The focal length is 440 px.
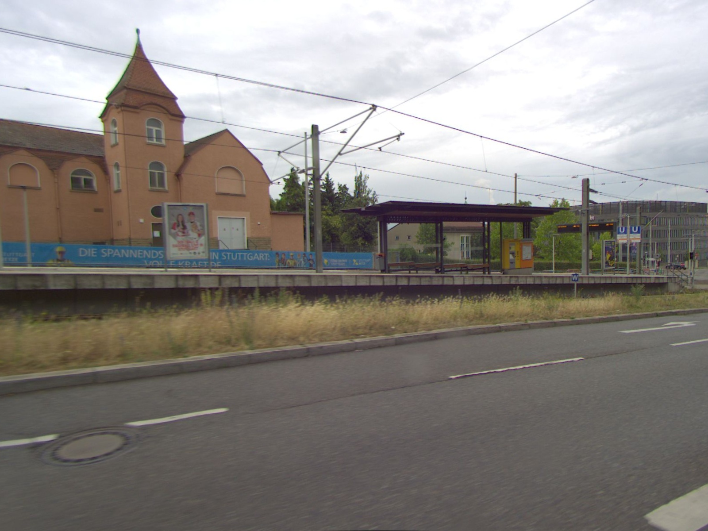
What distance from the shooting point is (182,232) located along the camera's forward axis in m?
15.4

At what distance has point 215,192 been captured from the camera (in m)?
42.1

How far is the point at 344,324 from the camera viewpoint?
8.94 metres

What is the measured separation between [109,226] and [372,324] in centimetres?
3833

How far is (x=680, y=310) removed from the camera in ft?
47.8

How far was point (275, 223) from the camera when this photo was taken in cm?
4734

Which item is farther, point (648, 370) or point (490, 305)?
point (490, 305)

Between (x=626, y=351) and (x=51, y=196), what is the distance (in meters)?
42.4

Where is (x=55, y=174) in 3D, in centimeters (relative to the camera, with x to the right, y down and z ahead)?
(-2444, -721, 3745)

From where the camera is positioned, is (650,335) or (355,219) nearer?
(650,335)

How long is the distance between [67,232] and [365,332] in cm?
3824

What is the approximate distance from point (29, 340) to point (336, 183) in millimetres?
68213

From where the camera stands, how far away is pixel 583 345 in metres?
8.08

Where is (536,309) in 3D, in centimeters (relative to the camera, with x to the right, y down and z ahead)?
(546, 125, 1266)

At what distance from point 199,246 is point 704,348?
1452 cm

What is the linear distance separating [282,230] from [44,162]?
21097mm

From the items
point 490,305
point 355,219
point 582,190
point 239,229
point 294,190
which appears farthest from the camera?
point 294,190

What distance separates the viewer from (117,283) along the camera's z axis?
481 inches

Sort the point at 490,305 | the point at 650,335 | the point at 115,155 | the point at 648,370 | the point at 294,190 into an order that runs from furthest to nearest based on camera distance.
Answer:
the point at 294,190
the point at 115,155
the point at 490,305
the point at 650,335
the point at 648,370

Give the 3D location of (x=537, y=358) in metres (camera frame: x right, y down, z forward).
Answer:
(2.99, 1.45, 6.90)

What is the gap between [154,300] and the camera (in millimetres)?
13299

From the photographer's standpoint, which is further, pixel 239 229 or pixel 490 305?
pixel 239 229

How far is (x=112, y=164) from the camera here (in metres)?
39.2
